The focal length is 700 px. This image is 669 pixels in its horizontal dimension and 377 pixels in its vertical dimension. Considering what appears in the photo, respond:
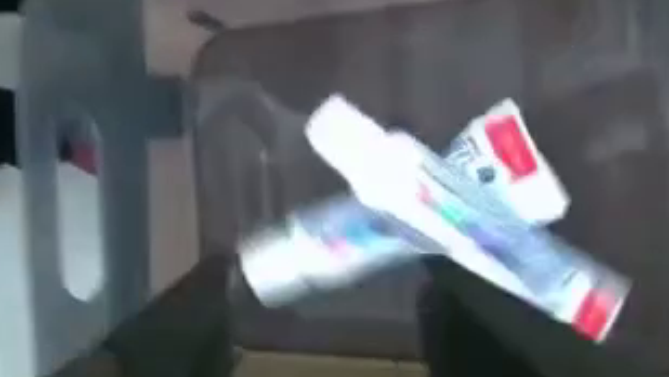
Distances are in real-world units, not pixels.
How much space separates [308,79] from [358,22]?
2.6 cm

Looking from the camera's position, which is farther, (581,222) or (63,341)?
(581,222)

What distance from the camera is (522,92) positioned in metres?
0.230

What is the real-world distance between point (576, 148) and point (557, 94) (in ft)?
0.059

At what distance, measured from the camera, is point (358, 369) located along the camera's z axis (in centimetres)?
25.1

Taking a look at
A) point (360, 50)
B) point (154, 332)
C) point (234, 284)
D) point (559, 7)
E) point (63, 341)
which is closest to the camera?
point (154, 332)

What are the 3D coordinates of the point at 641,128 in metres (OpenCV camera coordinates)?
(0.091, -0.018, 0.221)

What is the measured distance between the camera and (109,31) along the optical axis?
21.1 cm

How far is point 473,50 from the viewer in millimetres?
234

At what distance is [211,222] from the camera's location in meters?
0.268

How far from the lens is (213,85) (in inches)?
10.38

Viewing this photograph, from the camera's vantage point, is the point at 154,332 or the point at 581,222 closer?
the point at 154,332

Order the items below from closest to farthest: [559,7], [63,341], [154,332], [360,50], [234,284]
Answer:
1. [154,332]
2. [63,341]
3. [559,7]
4. [360,50]
5. [234,284]

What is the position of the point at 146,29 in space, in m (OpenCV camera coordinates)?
(-0.063, -0.053, 0.228)

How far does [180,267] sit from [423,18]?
5.15 inches

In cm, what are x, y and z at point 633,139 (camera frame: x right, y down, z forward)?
(8.9, -1.5, 22.1)

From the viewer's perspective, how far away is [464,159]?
21.4cm

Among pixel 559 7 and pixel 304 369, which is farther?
pixel 304 369

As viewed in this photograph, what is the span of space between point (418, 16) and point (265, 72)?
59 millimetres

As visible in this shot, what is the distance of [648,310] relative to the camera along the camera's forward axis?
0.224 m

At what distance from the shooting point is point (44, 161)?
20.0 cm

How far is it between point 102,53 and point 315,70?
0.248 ft

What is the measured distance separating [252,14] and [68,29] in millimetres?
70
